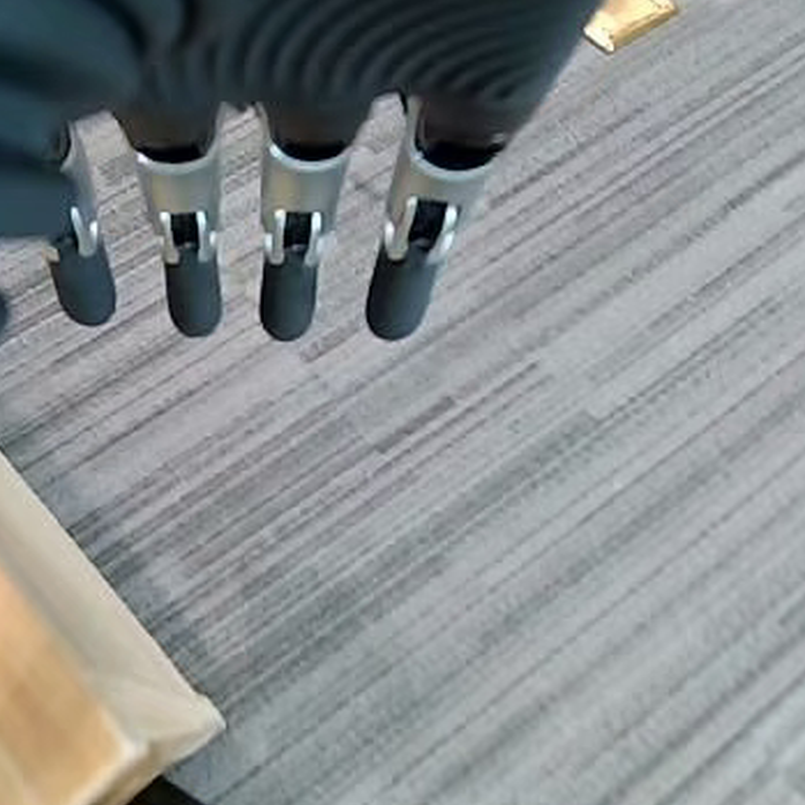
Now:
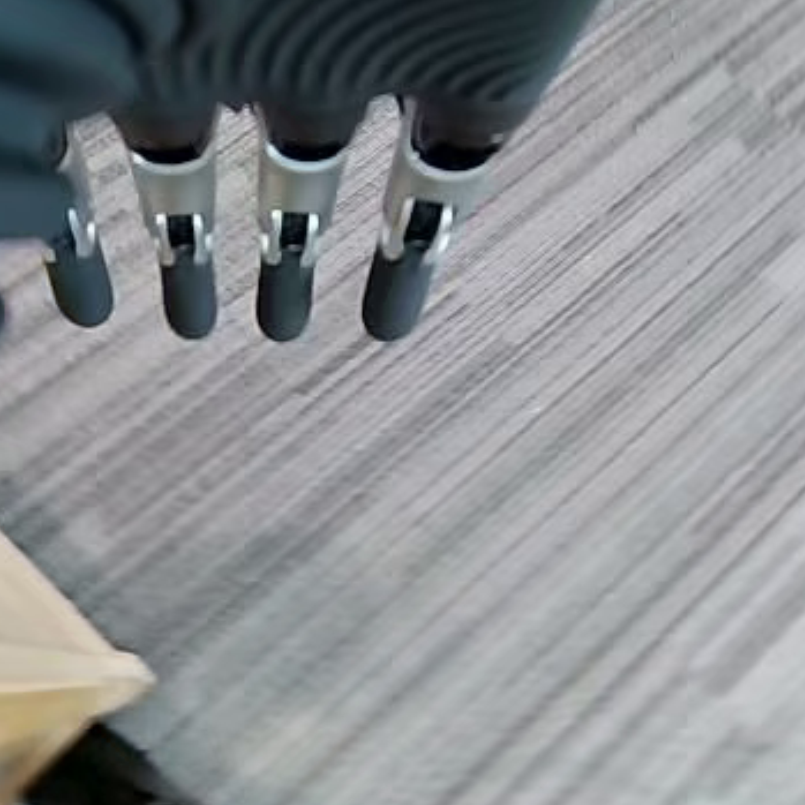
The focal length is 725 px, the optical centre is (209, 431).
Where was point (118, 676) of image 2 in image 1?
[191, 718]
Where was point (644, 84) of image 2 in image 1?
[736, 173]
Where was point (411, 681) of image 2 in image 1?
[484, 752]
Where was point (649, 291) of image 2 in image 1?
[739, 375]
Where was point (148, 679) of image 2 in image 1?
[220, 723]
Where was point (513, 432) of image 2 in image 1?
[596, 506]
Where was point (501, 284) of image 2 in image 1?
[587, 359]
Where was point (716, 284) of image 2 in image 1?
out of view
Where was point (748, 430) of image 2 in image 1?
out of view
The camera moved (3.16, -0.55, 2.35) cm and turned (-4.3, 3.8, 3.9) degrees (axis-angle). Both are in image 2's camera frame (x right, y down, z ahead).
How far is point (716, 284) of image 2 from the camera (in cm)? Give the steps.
In image 1: out of view, so can't triangulate
Estimated depth ≈ 70.6 cm
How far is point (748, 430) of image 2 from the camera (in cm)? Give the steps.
In image 1: out of view, so can't triangulate
Estimated depth ≈ 66.3 cm
